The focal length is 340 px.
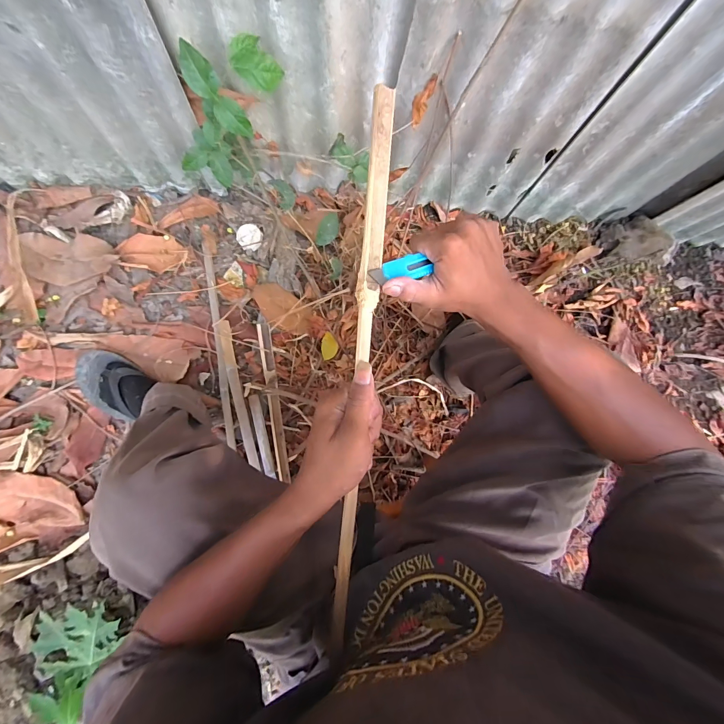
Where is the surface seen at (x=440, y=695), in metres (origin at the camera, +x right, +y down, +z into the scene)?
(0.051, 0.218, 0.224)

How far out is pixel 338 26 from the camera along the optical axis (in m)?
0.504

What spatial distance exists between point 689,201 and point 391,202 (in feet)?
2.121

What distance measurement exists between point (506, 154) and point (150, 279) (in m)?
0.803

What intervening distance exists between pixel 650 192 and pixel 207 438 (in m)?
1.048

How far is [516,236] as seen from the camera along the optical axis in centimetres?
88.6

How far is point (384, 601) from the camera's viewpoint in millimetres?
396

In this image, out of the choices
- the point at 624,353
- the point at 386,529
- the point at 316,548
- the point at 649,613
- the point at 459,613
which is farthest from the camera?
the point at 624,353

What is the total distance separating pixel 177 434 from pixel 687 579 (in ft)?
1.871

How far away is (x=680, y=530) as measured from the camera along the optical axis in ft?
0.831

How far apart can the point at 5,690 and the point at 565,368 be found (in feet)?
3.640

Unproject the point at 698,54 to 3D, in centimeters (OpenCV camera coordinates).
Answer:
(48.2, -44.0, 49.2)

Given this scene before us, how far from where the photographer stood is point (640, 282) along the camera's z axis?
2.941ft

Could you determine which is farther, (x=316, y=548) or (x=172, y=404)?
(x=172, y=404)

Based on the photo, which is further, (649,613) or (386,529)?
(386,529)

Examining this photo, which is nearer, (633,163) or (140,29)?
(140,29)

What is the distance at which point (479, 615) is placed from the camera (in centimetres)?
31.2

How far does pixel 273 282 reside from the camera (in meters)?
0.763

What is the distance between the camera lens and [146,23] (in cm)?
45.3

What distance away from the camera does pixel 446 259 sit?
305 millimetres

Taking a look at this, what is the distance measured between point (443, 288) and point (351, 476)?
0.609 ft

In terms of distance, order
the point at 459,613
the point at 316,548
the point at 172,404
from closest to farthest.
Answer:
the point at 459,613
the point at 316,548
the point at 172,404

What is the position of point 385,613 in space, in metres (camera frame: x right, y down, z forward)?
(0.027, 0.284, 0.388)
